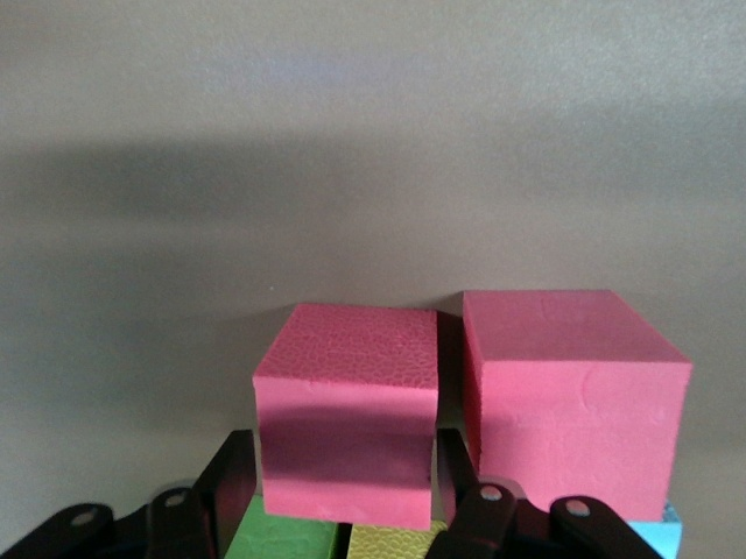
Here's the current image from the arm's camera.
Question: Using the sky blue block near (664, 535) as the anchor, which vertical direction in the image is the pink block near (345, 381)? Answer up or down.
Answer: up

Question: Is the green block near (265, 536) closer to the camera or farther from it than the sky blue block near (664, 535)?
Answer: farther

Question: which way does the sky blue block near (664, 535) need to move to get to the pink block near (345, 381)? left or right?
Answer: left

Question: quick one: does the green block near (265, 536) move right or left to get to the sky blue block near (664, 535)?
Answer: right

